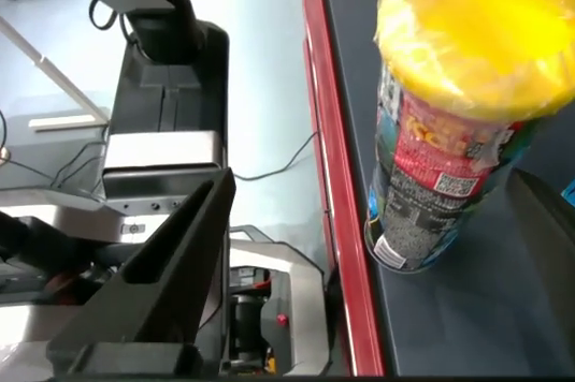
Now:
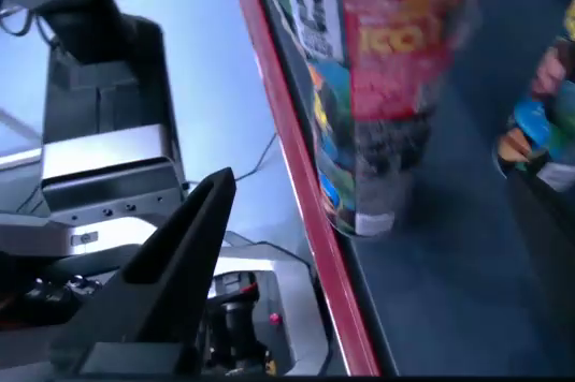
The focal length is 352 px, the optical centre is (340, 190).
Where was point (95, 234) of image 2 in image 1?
[142, 226]
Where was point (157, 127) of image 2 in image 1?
[212, 133]
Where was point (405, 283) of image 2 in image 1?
[427, 338]
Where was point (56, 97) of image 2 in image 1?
[126, 91]
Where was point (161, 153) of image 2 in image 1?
[212, 159]
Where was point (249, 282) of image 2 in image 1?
[263, 279]
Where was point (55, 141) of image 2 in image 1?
[120, 132]
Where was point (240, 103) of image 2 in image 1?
[281, 101]
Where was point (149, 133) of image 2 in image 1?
[204, 138]
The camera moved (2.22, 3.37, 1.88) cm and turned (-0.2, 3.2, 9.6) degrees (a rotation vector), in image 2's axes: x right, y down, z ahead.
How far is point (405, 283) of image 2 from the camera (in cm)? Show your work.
In image 1: (427, 338)
Lens distortion: small
Without the rotation = (427, 338) rotated by (0.2, -3.2, -9.6) degrees = (429, 320)
Parallax in y = 320 - 283 = 37 px
Pixels from centre = 320 - 190 = 130 px
Depth = (focal length * move down - pixels from centre * move ahead) / parallax = (352 * 3.37 - 130 * 1.88) / 37 = (1186.24 - 244.4) / 37 = 941.84 / 37 = 25.5 cm
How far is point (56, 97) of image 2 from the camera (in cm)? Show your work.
In image 1: (126, 91)
Lens distortion: small
Without the rotation = (126, 91) rotated by (0.2, -3.2, -9.6) degrees = (84, 126)
Parallax in y = 126 - 97 = 29 px
Pixels from centre = 126 - 190 = -64 px
Depth = (focal length * move down - pixels from centre * move ahead) / parallax = (352 * 3.37 - (-64) * 1.88) / 29 = (1186.24 - (-120.32)) / 29 = 1306.56 / 29 = 45.1 cm
